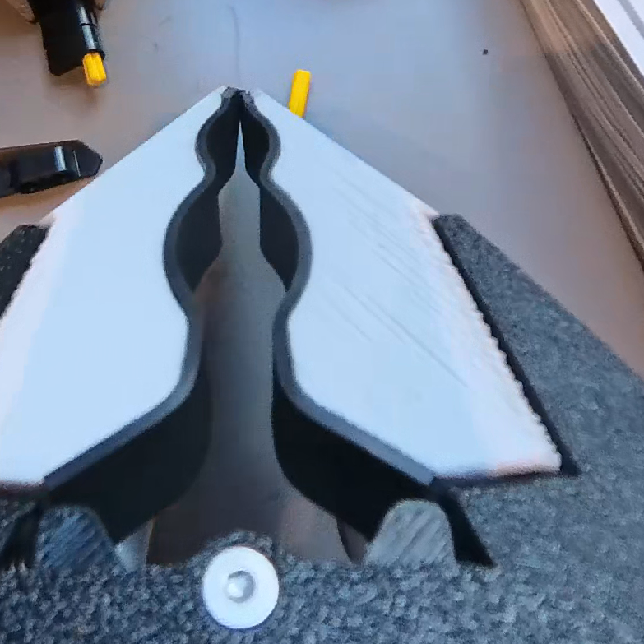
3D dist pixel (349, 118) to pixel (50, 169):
7.6 centimeters
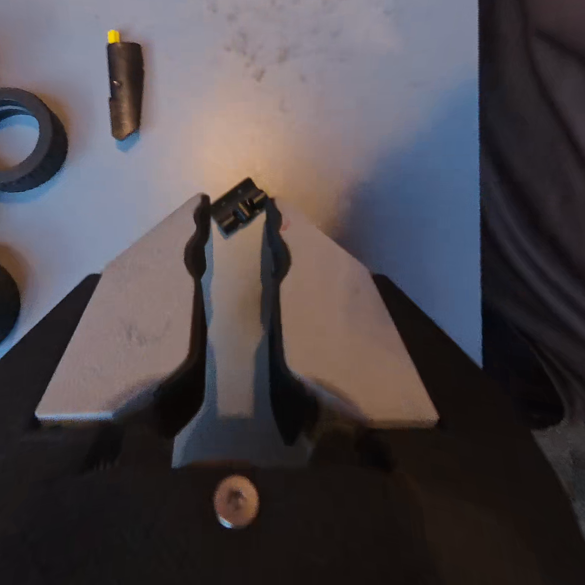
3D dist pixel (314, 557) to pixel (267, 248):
12.5 centimeters
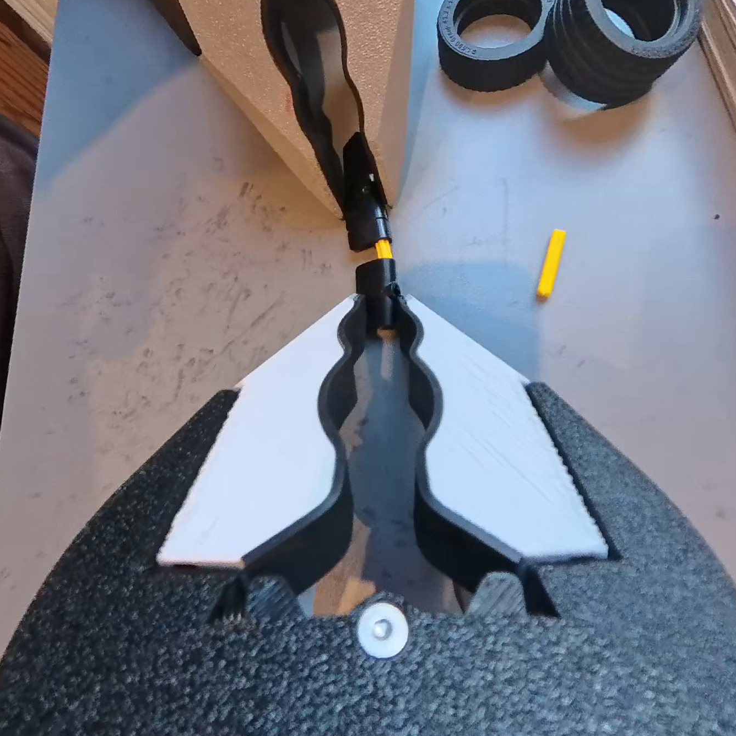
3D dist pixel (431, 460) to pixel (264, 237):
12.5 centimeters
